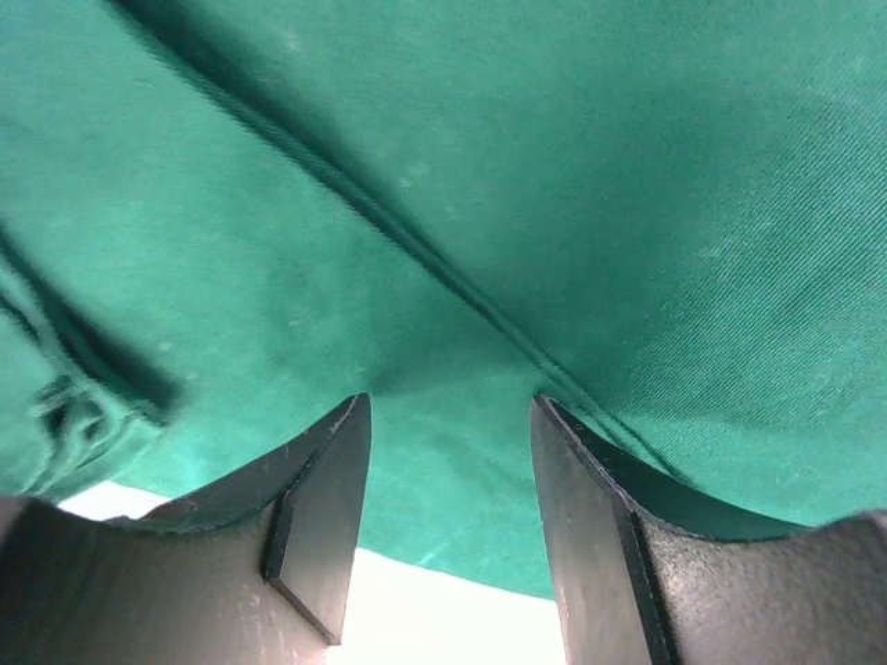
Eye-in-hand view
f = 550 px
Operator: How big is the sideways gap from the hand to the cloth located at (x=555, y=179), and which way? Tell me briefly.
Robot: Laterally, the cloth located at (x=555, y=179) lies away from the gripper tips by 2.2 cm right.
Operator: Moving forward 2.4 cm along where it's aimed, does the hand stay short of the cloth located at (x=555, y=179)? (Y/N)
Robot: N
